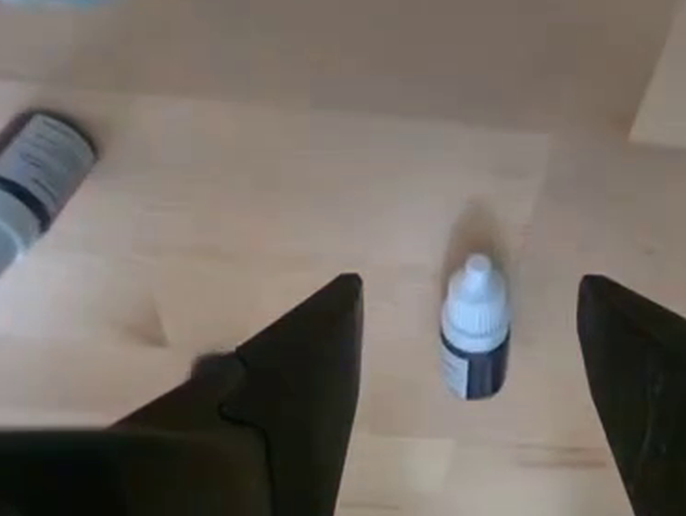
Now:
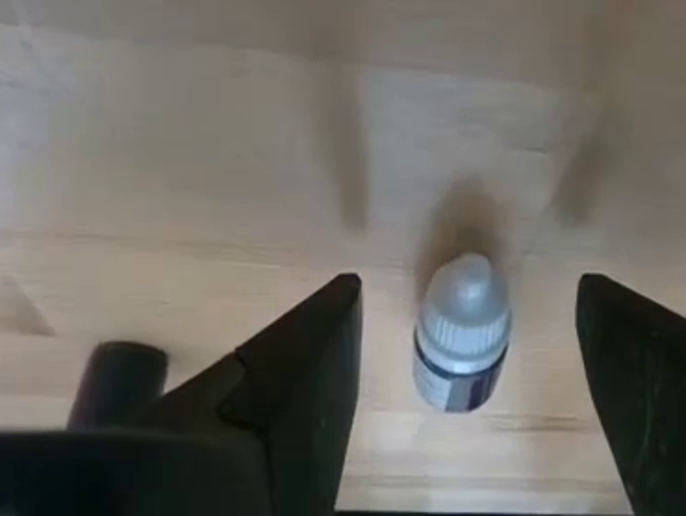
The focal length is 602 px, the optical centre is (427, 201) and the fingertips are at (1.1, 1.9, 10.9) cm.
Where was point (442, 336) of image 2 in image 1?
[457, 318]
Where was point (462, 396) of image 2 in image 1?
[480, 379]
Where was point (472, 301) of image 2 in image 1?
[477, 287]
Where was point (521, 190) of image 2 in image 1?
[511, 210]
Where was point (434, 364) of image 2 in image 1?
[453, 345]
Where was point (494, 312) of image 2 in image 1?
[495, 296]
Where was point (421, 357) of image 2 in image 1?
[444, 344]
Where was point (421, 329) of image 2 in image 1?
[444, 321]
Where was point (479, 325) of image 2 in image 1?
[484, 306]
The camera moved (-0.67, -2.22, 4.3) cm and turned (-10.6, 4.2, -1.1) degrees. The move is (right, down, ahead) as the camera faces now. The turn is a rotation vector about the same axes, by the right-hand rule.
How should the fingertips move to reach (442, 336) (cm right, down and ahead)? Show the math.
Same point in image 1: (457, 318)
Lens distortion: small
With the camera's turn undone = (457, 318) rotated by (10.6, -4.2, 1.1) degrees = (411, 205)
Shift in y = 205 - 336 = -131 px
Pixels from centre = 205 - 201 = 4 px
Depth = (focal length * move down - pixels from centre * move ahead) / shift = (602 * (-2.22) - 4 * 4.3) / (-131) = (-1336.44 - 17.2) / (-131) = -1353.64 / (-131) = 10.3 cm
Right of the camera = (x - centre x) * depth / focal length = (442 - 427) * 10.3 / 602 = 0.3 cm
Down from the camera = (y - centre y) * depth / focal length = (336 - 201) * 10.3 / 602 = 2.3 cm
Offset = (right, down, depth) - fingertips = (0.3, 2.3, 10.3) - (1.1, 1.9, 10.9) = (-0.8, 0.4, -0.6) cm
Would the fingertips close on that exact spot? yes
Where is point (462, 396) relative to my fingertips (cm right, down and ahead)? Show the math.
Same point in image 1: (480, 379)
Lens distortion: small
With the camera's turn undone = (480, 379) rotated by (10.6, -4.2, 1.1) degrees = (432, 263)
Shift in y = 263 - 396 = -133 px
Pixels from centre = 263 - 201 = 62 px
Depth = (focal length * move down - pixels from centre * move ahead) / shift = (602 * (-2.22) - 62 * 4.3) / (-133) = (-1336.44 - 266.6) / (-133) = -1603.04 / (-133) = 12.1 cm
Right of the camera = (x - centre x) * depth / focal length = (462 - 427) * 12.1 / 602 = 0.7 cm
Down from the camera = (y - centre y) * depth / focal length = (396 - 201) * 12.1 / 602 = 3.9 cm
Offset = (right, down, depth) - fingertips = (0.7, 3.9, 12.1) - (1.1, 1.9, 10.9) = (-0.4, 2.0, 1.2) cm
Would the fingertips close on that exact spot? no
